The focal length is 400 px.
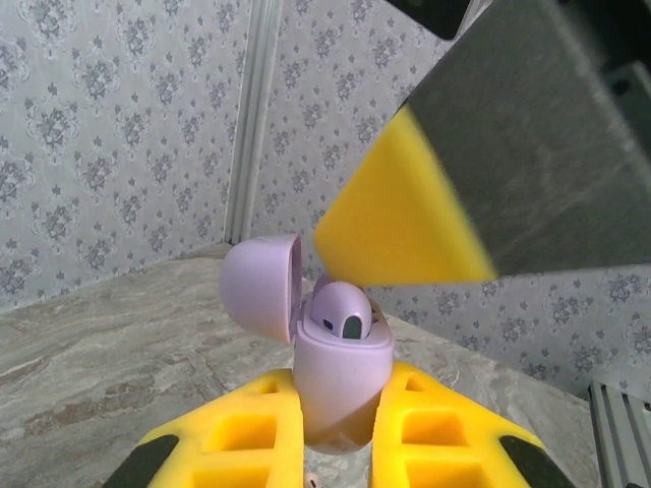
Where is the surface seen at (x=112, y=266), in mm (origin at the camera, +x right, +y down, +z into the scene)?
(-360, 37, 654)

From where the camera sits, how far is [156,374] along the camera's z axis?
461 millimetres

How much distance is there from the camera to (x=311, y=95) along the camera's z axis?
0.758 meters

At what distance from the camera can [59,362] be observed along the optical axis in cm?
44.7

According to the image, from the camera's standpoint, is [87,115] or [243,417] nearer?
[243,417]

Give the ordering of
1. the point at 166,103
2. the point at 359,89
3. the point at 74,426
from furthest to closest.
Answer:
the point at 359,89, the point at 166,103, the point at 74,426

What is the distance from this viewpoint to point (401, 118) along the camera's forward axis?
72 millimetres

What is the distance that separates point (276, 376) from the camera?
8.2cm

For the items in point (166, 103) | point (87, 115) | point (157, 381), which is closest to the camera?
point (157, 381)

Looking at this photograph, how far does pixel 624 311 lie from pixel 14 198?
0.863m

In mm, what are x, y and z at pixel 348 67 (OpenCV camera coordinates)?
(32, -317, 713)

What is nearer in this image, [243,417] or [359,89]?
[243,417]

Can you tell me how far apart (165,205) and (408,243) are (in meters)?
0.713

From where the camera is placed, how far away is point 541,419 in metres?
0.524

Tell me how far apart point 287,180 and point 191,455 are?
2.589ft

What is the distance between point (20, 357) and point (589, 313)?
774 mm

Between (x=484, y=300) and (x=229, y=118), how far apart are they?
0.589 meters

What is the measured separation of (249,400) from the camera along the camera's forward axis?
0.073 m

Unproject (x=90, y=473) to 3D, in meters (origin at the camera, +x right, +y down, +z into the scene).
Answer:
(-0.206, 0.196, 0.339)

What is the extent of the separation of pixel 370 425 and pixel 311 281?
0.701 metres

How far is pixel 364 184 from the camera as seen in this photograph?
0.081m

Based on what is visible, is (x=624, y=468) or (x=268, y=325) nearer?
(x=268, y=325)

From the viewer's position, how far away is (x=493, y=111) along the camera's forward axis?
69 mm
